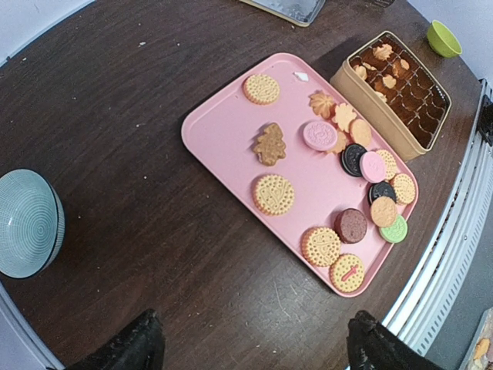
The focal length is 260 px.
(1) If a loop walks image rows from top to bottom, which of the black cookie near x=382, y=189 or the ruffled tan cookie near x=322, y=103 does it hit first?
Solution: The ruffled tan cookie.
(2) If this photo were flipped upside down, would the ruffled tan cookie near x=322, y=103 appear above the black cookie near x=382, y=189?
Solution: No.
(3) To get the ruffled tan cookie near x=322, y=103 more centred, should the arm rotate the camera a bit right?
Solution: Yes.
